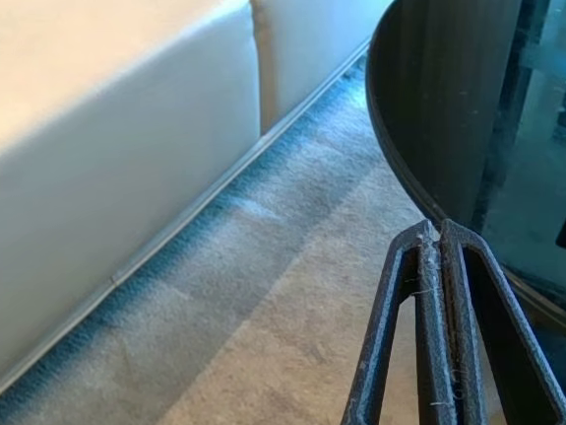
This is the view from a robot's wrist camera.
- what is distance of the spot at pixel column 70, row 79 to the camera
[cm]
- That's 78 cm.
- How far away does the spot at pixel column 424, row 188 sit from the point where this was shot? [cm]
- The depth is 58 cm.
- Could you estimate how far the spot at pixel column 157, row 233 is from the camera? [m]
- The depth is 1.00 m.
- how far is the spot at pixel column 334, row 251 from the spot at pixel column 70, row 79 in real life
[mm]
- Best guess: 539 mm.
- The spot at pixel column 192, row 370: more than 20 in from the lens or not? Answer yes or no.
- Yes
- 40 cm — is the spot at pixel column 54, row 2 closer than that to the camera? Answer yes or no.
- No
